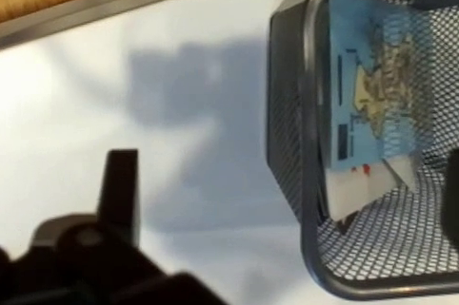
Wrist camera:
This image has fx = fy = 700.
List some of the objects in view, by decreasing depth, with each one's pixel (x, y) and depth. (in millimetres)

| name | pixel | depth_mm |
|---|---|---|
| white paper piece | [403, 166] | 271 |
| white paper piece | [347, 192] | 234 |

